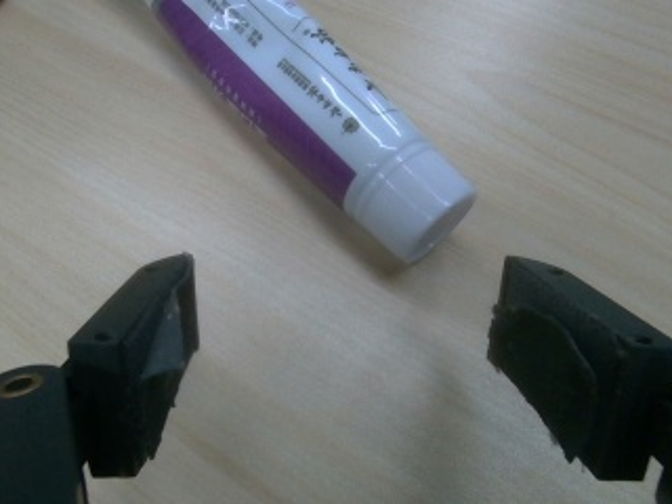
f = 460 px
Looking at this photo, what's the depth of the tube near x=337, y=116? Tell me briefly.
Close to 124 mm.

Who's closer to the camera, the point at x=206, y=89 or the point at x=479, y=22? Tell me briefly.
The point at x=206, y=89, I think.

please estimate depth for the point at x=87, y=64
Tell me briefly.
167 mm or so.

